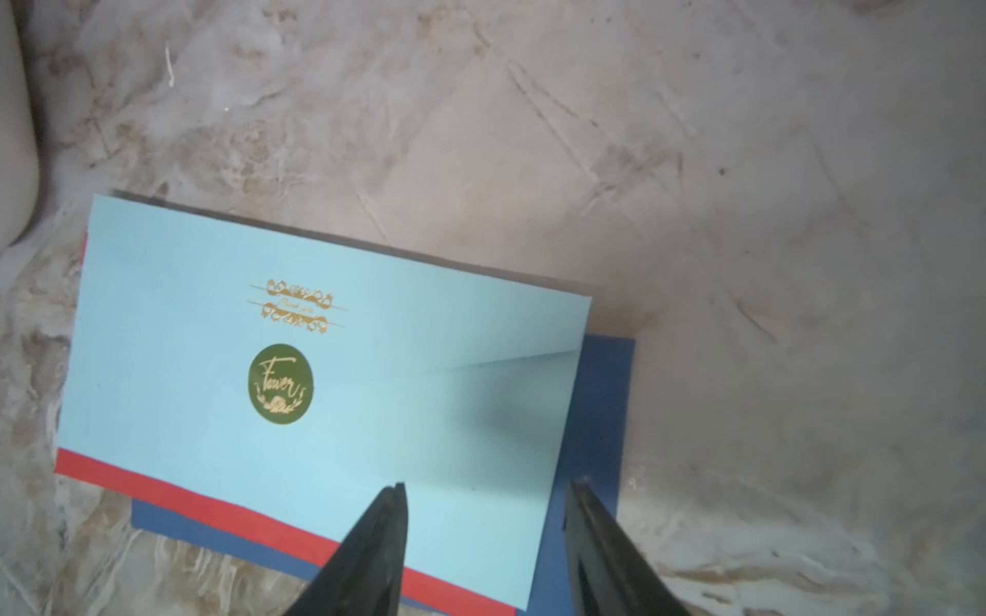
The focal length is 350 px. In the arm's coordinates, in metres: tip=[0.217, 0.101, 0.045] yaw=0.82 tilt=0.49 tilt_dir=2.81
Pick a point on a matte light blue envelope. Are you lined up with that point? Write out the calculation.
Matte light blue envelope: pixel (373, 426)
Where the gripper would land: (506, 450)
Error right in the picture ≈ -0.053 m
Error up in the picture ≈ 0.005 m
Picture right, in the arm's axes = (cos(yaw), sin(yaw)) = (cos(0.82), sin(0.82)) = (0.682, 0.731)
Picture up, in the arm's axes = (-sin(yaw), cos(yaw)) = (-0.731, 0.682)
Move = error right * picture right + error up * picture up = -0.053 * (0.682, 0.731) + 0.005 * (-0.731, 0.682) = (-0.040, -0.035) m
Target = tip + move = (0.217, 0.101) + (-0.040, -0.035) = (0.177, 0.066) m
Length of the move = sqrt((-0.040)^2 + (-0.035)^2) = 0.053 m
Lined up (within 0.02 m)? 0.053 >= 0.02, so no
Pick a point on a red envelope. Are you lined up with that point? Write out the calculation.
Red envelope: pixel (157, 487)
Where the gripper would land: (506, 450)
Error right in the picture ≈ -0.156 m
Error up in the picture ≈ -0.028 m
Picture right, in the arm's axes = (cos(yaw), sin(yaw)) = (cos(0.82), sin(0.82)) = (0.682, 0.731)
Picture up, in the arm's axes = (-sin(yaw), cos(yaw)) = (-0.731, 0.682)
Move = error right * picture right + error up * picture up = -0.156 * (0.682, 0.731) + (-0.028) * (-0.731, 0.682) = (-0.086, -0.133) m
Target = tip + move = (0.217, 0.101) + (-0.086, -0.133) = (0.131, -0.032) m
Length of the move = sqrt((-0.086)^2 + (-0.133)^2) = 0.158 m
Lined up (within 0.02 m)? 0.158 >= 0.02, so no
